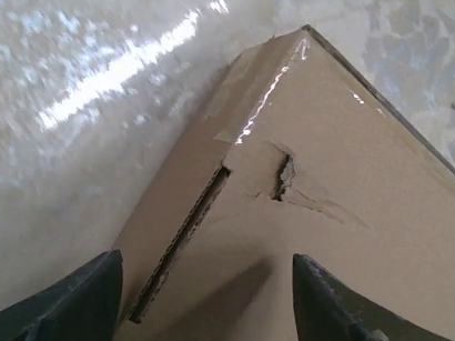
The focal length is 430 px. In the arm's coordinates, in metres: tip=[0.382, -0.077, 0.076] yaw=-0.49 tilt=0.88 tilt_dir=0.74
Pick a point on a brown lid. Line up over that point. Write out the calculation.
Brown lid: at (388, 242)
Where the gripper would land: (205, 261)
Offset right in the picture ≈ 0.081 m
Offset up in the picture ≈ 0.003 m
Picture right, in the arm's axes = (cos(yaw), sin(yaw)) = (cos(-0.49), sin(-0.49)) = (0.882, -0.471)
Picture up, in the arm's axes = (-sin(yaw), cos(yaw)) = (0.471, 0.882)
Move = offset right · picture right + offset up · picture up = 0.081 · (0.882, -0.471) + 0.003 · (0.471, 0.882) = (0.073, -0.036) m
New position = tip + move = (0.382, -0.077) + (0.073, -0.036) = (0.455, -0.113) m
Length of the move = √(0.073² + (-0.036)²) = 0.081 m
Already lined up (within 0.02 m)? 0.081 ≥ 0.02, so no
